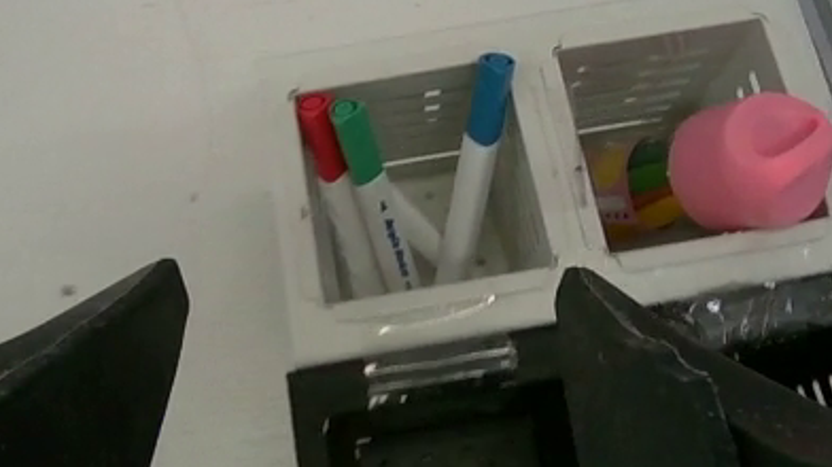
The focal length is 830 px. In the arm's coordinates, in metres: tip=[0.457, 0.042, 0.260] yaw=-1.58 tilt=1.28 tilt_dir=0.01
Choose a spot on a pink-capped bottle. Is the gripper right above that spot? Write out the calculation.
Pink-capped bottle: at (750, 162)
Where the gripper would land: (401, 387)
Error right in the image ≈ 0.104 m
Error up in the image ≈ 0.061 m
Image right, in the arm's axes = (cos(yaw), sin(yaw)) = (cos(-1.58), sin(-1.58)) = (-0.009, -1.000)
Image up, in the arm's axes = (-sin(yaw), cos(yaw)) = (1.000, -0.009)
Move = error right × image right + error up × image up = 0.104 × (-0.009, -1.000) + 0.061 × (1.000, -0.009) = (0.060, -0.105) m
New position = tip + move = (0.457, 0.042) + (0.060, -0.105) = (0.517, -0.063) m
Distance to move = √(0.060² + (-0.105)²) = 0.121 m
Lined up (within 0.02 m)? 0.121 ≥ 0.02, so no
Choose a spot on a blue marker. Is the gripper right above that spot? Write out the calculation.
Blue marker: at (484, 124)
Where the gripper would land: (401, 387)
Error right in the image ≈ 0.027 m
Error up in the image ≈ 0.088 m
Image right, in the arm's axes = (cos(yaw), sin(yaw)) = (cos(-1.58), sin(-1.58)) = (-0.009, -1.000)
Image up, in the arm's axes = (-sin(yaw), cos(yaw)) = (1.000, -0.009)
Move = error right × image right + error up × image up = 0.027 × (-0.009, -1.000) + 0.088 × (1.000, -0.009) = (0.088, -0.028) m
New position = tip + move = (0.457, 0.042) + (0.088, -0.028) = (0.545, 0.014) m
Distance to move = √(0.088² + (-0.028)²) = 0.092 m
Lined up (within 0.02 m)? 0.092 ≥ 0.02, so no
